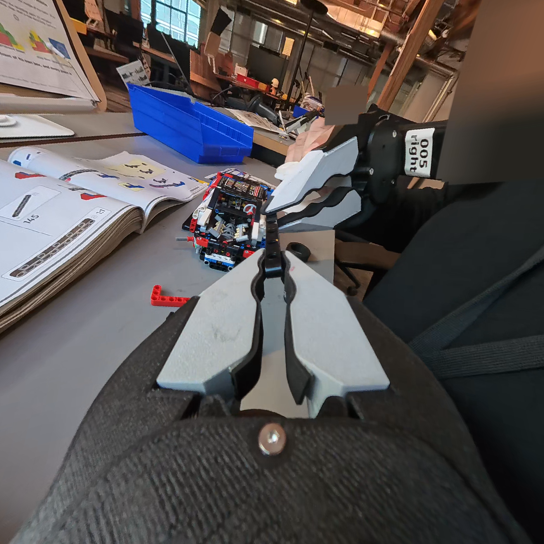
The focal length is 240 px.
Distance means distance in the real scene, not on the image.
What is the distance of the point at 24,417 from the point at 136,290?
12.6 cm

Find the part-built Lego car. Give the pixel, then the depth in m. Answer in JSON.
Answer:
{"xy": [231, 224], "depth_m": 0.352}

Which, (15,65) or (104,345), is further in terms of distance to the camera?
(15,65)

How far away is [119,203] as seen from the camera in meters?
0.28

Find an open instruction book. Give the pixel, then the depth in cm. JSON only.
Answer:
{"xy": [70, 224], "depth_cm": 24.5}

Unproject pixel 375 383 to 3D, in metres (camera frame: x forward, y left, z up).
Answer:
(0.064, -0.028, -0.031)

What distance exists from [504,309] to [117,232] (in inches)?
14.67

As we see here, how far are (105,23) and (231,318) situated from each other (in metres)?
6.94

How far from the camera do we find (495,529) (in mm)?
40

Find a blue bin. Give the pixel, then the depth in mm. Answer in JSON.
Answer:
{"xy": [188, 124], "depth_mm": 578}

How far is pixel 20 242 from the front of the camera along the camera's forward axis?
22.0cm

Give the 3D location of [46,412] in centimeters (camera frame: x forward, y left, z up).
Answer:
(15.4, 14.6, -9.1)

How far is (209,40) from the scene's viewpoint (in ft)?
9.51

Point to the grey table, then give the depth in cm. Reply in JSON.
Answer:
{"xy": [85, 358], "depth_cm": 18.6}

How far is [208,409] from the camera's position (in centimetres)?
5.8

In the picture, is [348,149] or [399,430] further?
[348,149]

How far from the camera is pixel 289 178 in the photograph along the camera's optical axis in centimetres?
17.7

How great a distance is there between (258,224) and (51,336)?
0.842 ft

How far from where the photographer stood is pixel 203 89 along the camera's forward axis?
3.298 ft

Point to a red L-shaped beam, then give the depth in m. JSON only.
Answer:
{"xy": [167, 297], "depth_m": 0.246}

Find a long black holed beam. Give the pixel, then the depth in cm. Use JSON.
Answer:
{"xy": [272, 236], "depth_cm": 14.9}

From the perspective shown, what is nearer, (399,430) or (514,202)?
(399,430)

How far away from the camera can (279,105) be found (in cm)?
501.9
